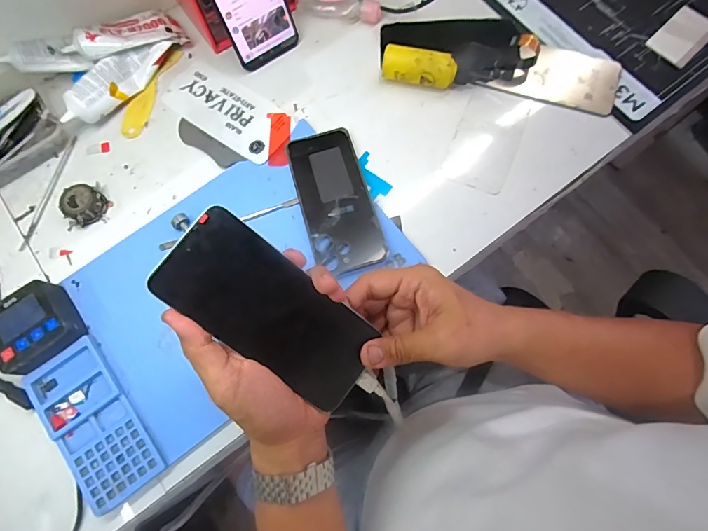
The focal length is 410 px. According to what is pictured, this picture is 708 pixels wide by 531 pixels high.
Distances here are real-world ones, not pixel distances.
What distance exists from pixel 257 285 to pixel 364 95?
291 millimetres

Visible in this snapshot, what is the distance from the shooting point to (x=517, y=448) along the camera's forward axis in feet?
1.046

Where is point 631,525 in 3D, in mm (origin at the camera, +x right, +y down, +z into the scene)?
(140, 132, 210)

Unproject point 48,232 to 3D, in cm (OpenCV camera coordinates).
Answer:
(-33.1, -3.5, 45.0)

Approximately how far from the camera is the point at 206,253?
28.5 centimetres

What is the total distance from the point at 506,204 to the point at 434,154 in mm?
95

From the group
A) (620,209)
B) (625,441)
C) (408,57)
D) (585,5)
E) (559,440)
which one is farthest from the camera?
(620,209)

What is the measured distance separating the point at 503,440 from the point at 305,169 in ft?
1.051

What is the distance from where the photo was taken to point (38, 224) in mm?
453

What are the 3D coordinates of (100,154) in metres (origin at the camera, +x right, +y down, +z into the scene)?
(-0.291, -0.128, 0.476)

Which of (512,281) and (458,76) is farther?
(512,281)

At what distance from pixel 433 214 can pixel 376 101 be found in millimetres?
151

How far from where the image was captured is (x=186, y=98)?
1.599 ft

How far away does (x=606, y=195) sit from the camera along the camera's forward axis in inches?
46.93

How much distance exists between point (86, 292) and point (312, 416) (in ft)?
0.919

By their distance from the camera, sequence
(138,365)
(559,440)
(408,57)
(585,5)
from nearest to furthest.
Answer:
(559,440)
(138,365)
(408,57)
(585,5)

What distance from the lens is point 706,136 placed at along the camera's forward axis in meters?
1.196

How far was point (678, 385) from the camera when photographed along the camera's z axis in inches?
13.58

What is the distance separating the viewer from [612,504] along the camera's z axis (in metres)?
0.225

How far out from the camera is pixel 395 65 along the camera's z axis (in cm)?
46.0

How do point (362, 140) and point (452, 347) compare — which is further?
point (362, 140)

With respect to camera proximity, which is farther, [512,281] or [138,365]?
[512,281]

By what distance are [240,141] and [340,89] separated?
0.436 feet
